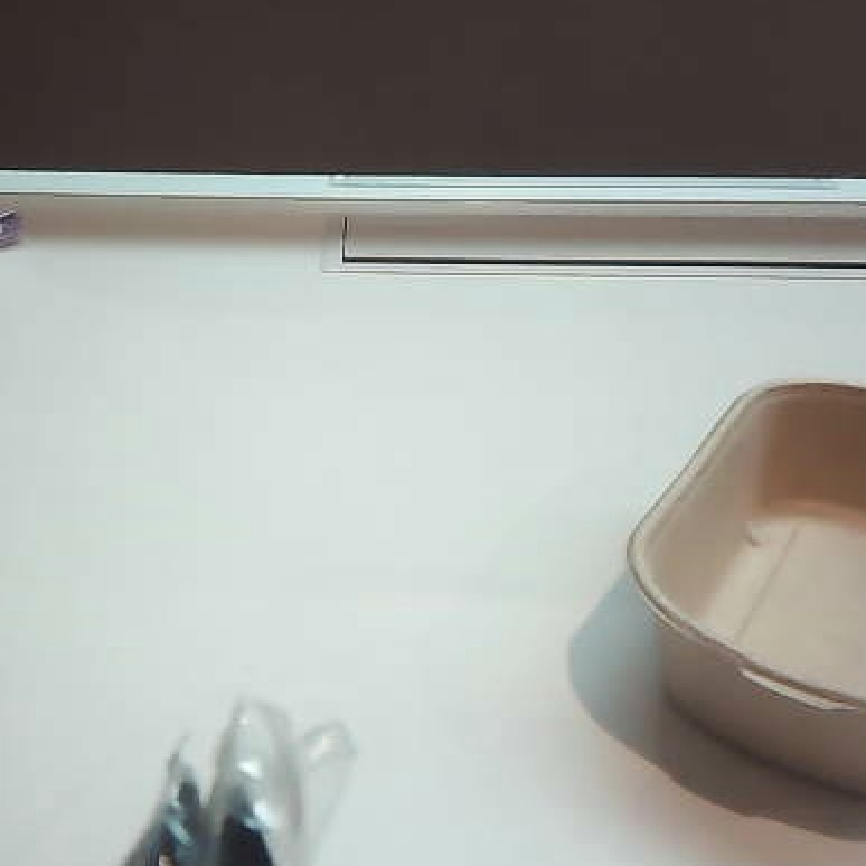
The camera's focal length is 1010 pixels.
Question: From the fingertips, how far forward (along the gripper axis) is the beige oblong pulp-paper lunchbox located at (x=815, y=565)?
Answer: Projected onto the approach axis, the distance from the fingertips to the beige oblong pulp-paper lunchbox located at (x=815, y=565) comes to 245 millimetres.

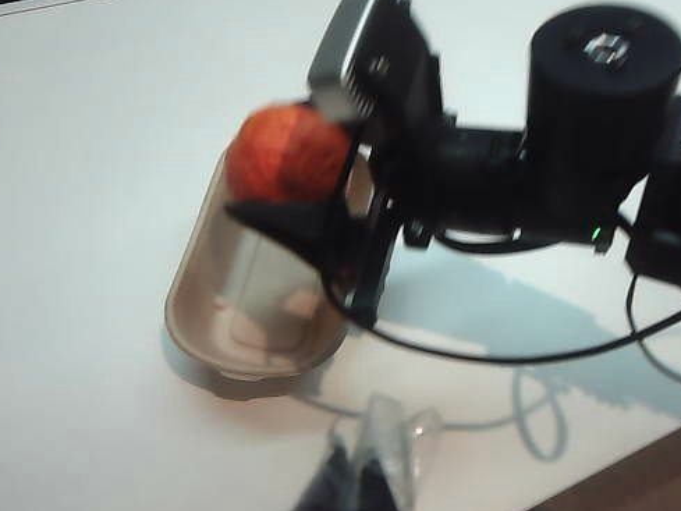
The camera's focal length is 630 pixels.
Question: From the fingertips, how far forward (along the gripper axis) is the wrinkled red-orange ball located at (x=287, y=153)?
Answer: Projected onto the approach axis, the distance from the fingertips to the wrinkled red-orange ball located at (x=287, y=153) comes to 241 millimetres.

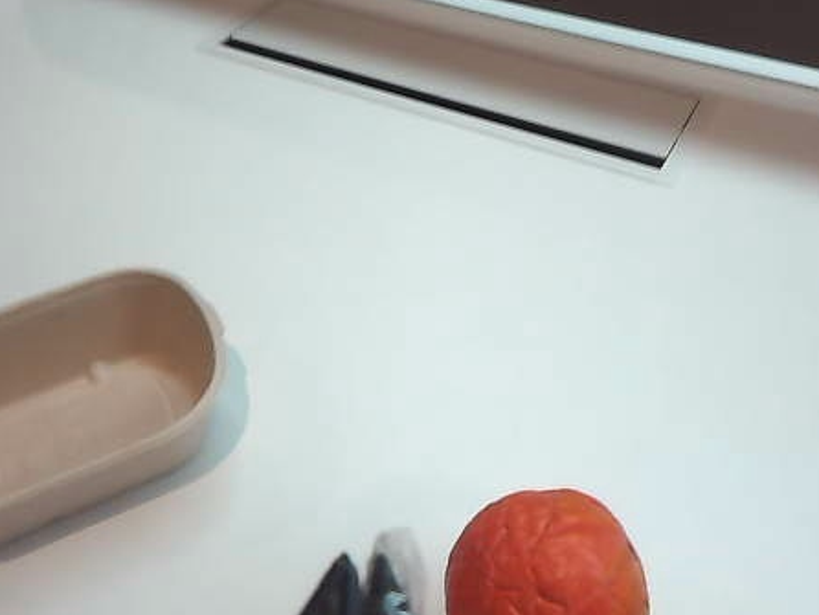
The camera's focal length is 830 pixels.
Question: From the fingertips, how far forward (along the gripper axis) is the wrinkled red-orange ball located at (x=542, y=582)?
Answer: Projected onto the approach axis, the distance from the fingertips to the wrinkled red-orange ball located at (x=542, y=582) comes to 119 millimetres.

